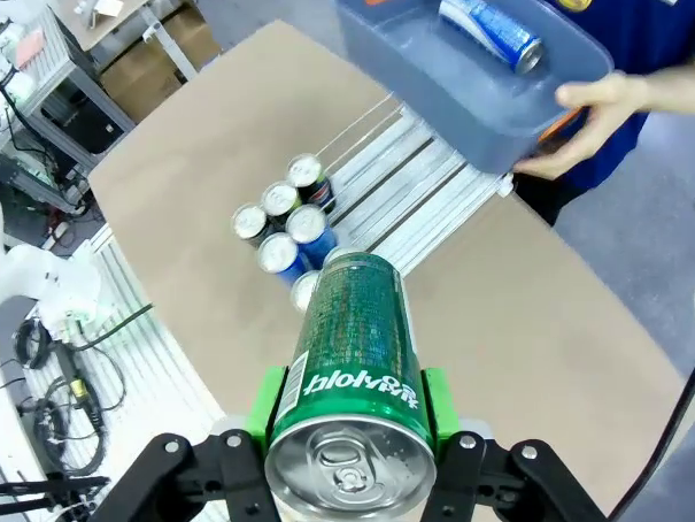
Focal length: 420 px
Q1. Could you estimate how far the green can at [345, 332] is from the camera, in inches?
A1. 5.3 in

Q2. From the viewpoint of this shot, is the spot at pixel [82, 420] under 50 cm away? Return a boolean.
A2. False

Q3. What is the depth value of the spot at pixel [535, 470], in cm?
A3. 8.7 cm

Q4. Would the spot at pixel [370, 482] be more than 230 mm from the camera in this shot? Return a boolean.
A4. False

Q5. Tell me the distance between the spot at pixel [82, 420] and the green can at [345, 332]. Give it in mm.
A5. 983 mm

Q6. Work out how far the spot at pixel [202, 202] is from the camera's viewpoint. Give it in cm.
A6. 74.6 cm

